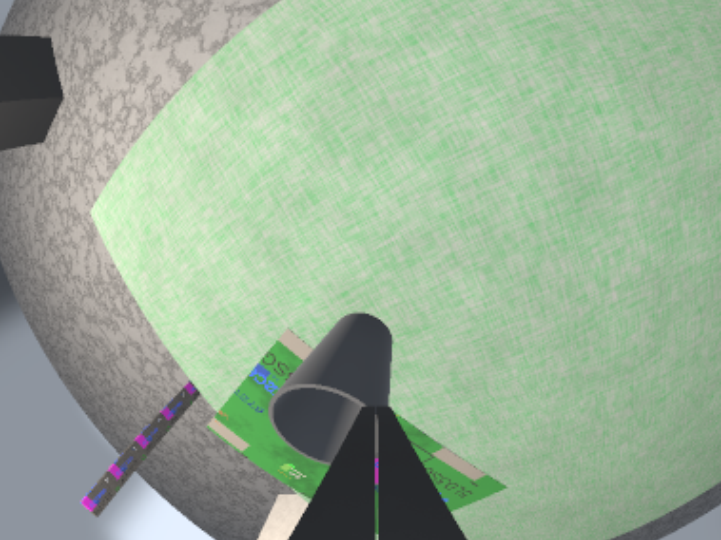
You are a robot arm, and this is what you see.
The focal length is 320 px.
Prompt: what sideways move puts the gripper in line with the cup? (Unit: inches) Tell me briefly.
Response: Roughly 0.8 inches to the left for the cup.

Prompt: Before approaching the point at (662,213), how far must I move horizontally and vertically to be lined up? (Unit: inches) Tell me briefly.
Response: It needs 9.6 inches to the right and 4.3 inches up.

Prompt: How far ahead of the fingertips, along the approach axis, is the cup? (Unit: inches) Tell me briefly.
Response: 1.7 inches from the fingertips.

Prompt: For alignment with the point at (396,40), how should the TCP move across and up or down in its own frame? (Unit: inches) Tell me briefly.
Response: Go 0.6 inches to the right and 8.9 inches up.

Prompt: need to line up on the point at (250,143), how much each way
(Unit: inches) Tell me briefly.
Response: Roughly 4.1 inches to the left and 6.3 inches up.

